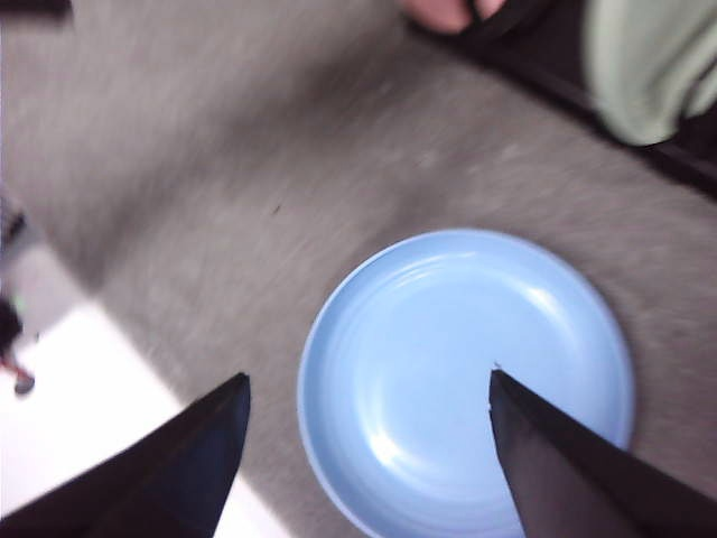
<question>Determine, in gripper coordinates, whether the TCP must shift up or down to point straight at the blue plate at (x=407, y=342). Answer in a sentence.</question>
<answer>In the gripper frame, pointing straight at the blue plate at (x=407, y=342) requires the gripper to move down.</answer>
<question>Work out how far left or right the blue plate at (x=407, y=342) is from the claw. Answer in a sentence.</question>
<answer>The TCP must translate sideways to align with the blue plate at (x=407, y=342), by 26 millimetres to the right.</answer>
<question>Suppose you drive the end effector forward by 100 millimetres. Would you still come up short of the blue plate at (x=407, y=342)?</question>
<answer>Yep</answer>
